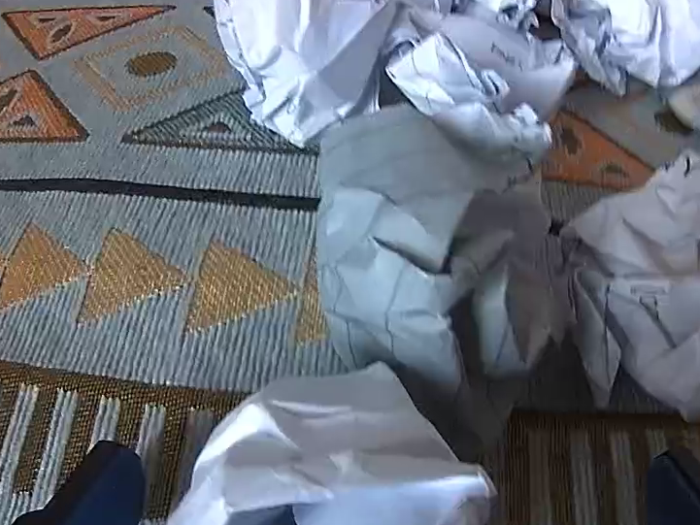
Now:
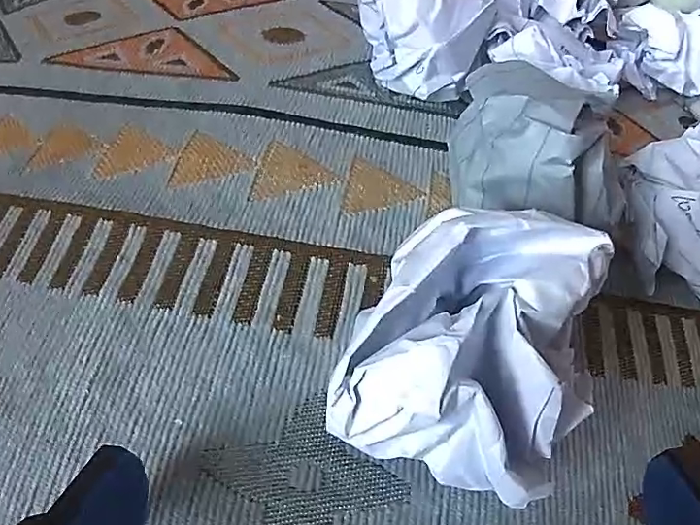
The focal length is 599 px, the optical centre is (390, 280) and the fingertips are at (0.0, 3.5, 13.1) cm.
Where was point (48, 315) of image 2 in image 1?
out of view
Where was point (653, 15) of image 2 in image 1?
out of view
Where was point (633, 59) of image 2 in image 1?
[592, 46]
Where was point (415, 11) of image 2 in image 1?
[274, 33]
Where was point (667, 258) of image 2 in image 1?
[624, 370]
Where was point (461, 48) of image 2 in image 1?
[343, 73]
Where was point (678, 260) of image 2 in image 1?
[637, 377]
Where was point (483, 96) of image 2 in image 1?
[331, 183]
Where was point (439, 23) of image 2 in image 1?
[308, 45]
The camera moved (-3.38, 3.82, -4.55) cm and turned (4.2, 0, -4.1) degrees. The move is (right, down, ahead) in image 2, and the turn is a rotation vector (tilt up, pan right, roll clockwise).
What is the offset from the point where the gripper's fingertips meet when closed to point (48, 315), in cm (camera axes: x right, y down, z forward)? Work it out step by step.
In image 1: out of view, so can't triangulate
Depth by eye ≈ 13.6 cm
Right of the camera ≈ -8.8 cm
Down from the camera ≈ 0.9 cm
Offset = (right, down, depth) - fingertips = (-8.8, 0.9, 13.6) - (0.0, 3.5, 13.1) = (-8.8, -2.6, 0.5) cm
Is that point where the fingertips would close? no
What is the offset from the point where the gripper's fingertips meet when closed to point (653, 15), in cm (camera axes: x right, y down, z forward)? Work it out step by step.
In image 1: out of view, so can't triangulate
Depth by eye ≈ 24.1 cm
Right of the camera ≈ 12.3 cm
Down from the camera ≈ -12.5 cm
Offset = (right, down, depth) - fingertips = (12.3, -12.5, 24.1) - (0.0, 3.5, 13.1) = (12.3, -16.0, 11.0) cm
Is that point where the fingertips would close? no
